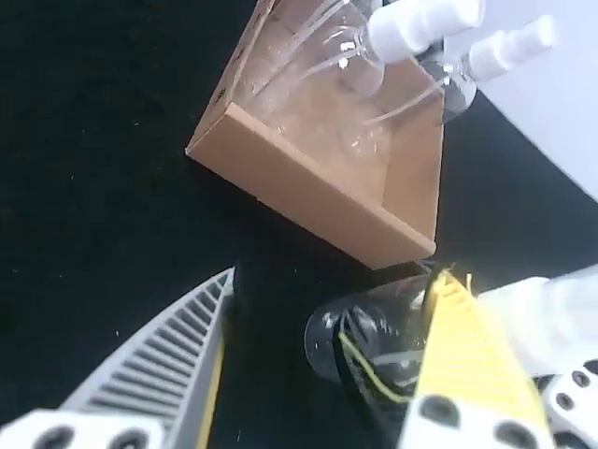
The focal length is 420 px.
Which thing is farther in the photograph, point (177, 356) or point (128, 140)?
point (128, 140)

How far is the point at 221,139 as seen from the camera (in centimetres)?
21.7

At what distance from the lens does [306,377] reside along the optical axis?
0.24 m

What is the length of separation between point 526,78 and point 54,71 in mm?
605

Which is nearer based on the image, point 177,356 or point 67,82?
point 177,356

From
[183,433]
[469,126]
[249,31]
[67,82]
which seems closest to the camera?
[183,433]

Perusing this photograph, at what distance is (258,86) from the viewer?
0.941ft

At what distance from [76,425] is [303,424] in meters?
0.18

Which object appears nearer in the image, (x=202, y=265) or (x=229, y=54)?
(x=202, y=265)

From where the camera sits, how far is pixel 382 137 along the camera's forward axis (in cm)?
36.1

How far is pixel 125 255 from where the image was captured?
20.3cm

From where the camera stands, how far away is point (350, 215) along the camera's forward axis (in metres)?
0.25

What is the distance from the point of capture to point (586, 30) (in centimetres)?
53.9

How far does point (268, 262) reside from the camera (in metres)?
0.25

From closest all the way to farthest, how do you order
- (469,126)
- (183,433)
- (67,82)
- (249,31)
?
(183,433)
(67,82)
(249,31)
(469,126)

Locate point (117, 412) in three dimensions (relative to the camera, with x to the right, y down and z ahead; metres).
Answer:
(-0.030, 0.034, 0.076)

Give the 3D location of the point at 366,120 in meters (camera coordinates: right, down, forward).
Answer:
(0.064, -0.081, 0.349)

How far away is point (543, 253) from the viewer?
462 mm

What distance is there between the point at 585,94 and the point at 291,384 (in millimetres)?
611

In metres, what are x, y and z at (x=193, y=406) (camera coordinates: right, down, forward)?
(-0.019, 0.037, 0.083)

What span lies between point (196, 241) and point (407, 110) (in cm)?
21.4

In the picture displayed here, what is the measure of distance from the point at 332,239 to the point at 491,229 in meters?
0.22

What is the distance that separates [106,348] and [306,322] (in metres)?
0.11
